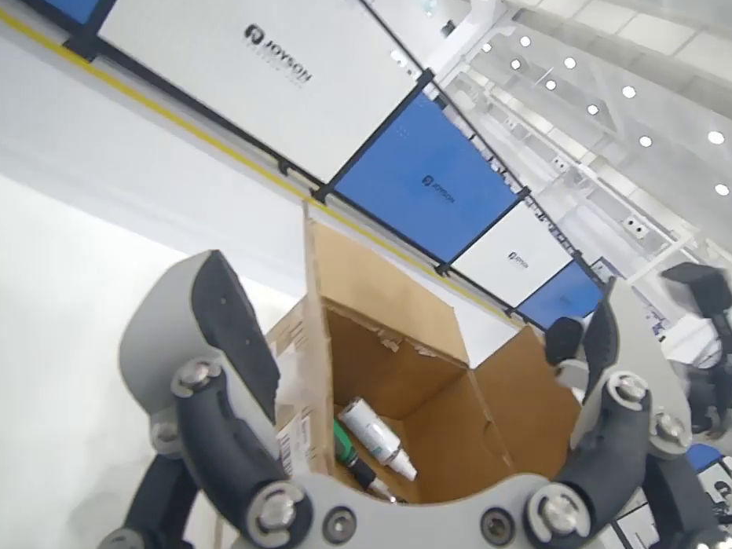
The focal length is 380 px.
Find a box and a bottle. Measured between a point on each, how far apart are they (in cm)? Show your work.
Box: pixel (392, 351), depth ≈ 49.8 cm
Bottle: pixel (378, 435), depth ≈ 51.0 cm
Difference across the image ≈ 12.1 cm
Depth difference = 51.0 − 49.8 = 1.2 cm
Straight-line distance = √(difference across the image² + depth difference²) = √(12.1² + 1.2²) = 12.2 cm
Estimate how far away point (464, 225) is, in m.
3.411
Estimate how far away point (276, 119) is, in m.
2.281
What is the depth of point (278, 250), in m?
1.918
